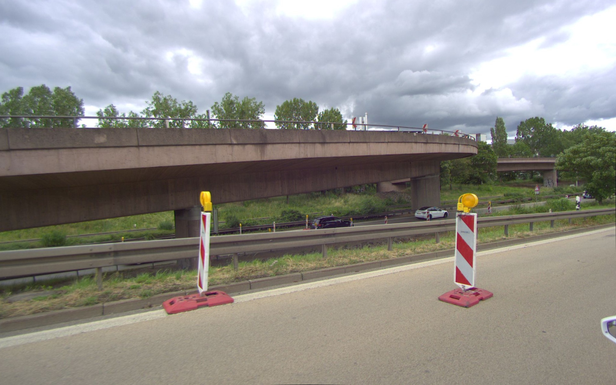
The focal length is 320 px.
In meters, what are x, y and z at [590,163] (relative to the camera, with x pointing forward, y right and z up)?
(34.99, 31.02, 3.31)

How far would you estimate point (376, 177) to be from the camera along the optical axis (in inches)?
924

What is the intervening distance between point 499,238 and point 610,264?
3065 millimetres

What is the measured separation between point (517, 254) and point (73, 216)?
15.1 metres

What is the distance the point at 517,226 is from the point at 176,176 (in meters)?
14.8

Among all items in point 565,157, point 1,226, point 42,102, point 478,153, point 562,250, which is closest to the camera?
point 562,250

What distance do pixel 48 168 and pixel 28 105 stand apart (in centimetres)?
5531

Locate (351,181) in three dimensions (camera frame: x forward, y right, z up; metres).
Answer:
(21.38, 2.76, 0.88)

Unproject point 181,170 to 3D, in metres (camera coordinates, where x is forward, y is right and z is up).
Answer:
(12.85, -5.23, 0.96)

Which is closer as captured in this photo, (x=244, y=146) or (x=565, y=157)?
(x=244, y=146)

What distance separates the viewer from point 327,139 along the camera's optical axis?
46.8 feet

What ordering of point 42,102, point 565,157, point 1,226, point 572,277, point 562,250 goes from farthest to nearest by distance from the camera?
point 42,102 > point 565,157 > point 1,226 > point 562,250 > point 572,277

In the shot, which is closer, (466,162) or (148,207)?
(148,207)

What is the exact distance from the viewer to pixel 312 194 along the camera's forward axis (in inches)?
2463

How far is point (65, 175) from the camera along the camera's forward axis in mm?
10250

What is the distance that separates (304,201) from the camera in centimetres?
5659

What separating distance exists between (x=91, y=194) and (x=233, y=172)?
5949mm

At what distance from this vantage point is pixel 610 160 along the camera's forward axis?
3139 cm

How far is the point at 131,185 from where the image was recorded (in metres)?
13.4

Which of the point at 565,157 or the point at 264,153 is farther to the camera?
the point at 565,157

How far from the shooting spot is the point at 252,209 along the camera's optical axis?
164 feet

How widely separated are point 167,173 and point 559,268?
12977 millimetres

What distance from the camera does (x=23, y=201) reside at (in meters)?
11.5
